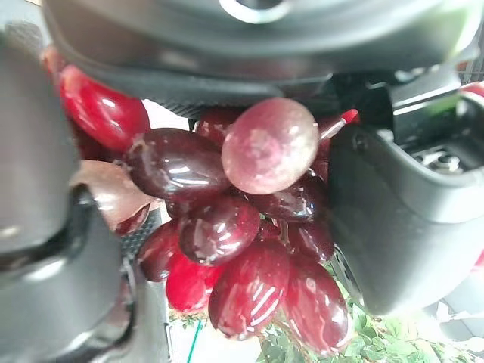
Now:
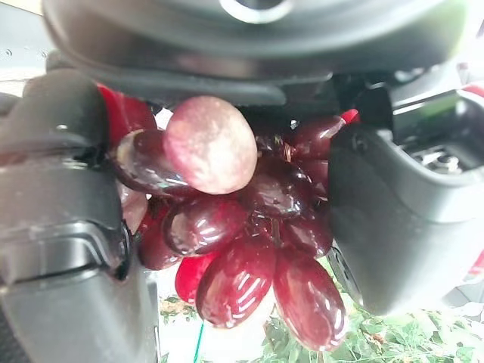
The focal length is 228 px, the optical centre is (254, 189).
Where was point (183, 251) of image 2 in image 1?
moved
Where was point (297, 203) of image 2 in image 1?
moved
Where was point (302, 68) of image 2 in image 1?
on the gripper
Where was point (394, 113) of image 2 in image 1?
on the gripper
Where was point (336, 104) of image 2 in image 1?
on the gripper
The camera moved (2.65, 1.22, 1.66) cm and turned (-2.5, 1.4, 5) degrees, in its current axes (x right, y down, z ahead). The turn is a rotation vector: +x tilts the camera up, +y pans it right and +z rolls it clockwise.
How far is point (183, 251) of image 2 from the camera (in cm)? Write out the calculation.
In image 1: it moved, so can't triangulate
Estimated depth ≈ 7.3 cm
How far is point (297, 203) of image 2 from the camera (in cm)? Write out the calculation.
In image 1: it moved, so can't triangulate
Estimated depth ≈ 7.4 cm
